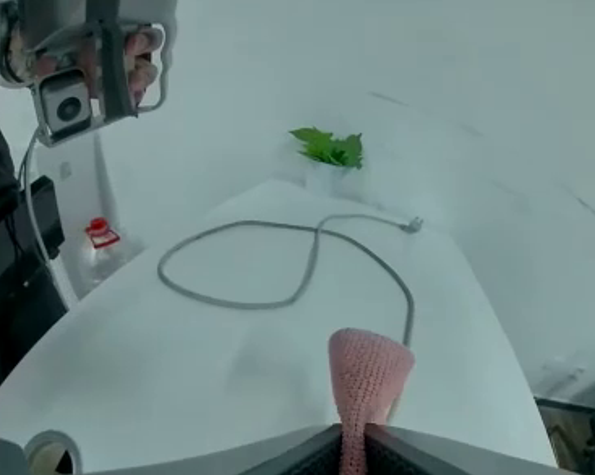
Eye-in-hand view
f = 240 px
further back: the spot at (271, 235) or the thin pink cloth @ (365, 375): the spot at (271, 235)
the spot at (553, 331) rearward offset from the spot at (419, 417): 0.468 meters
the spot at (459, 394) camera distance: 0.194 meters
